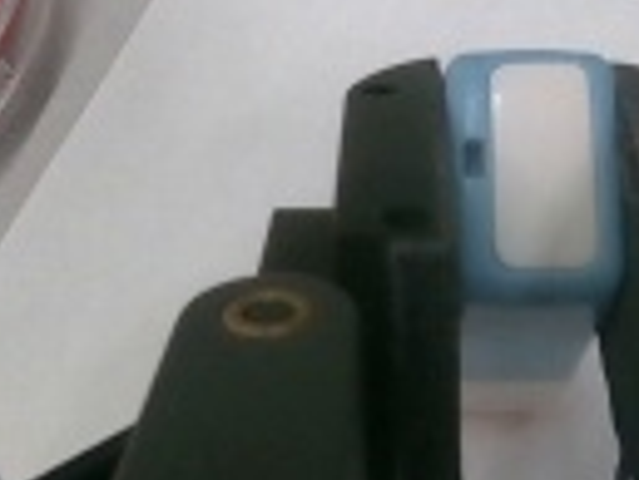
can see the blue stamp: YES.
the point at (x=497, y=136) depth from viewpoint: 0.10 m.
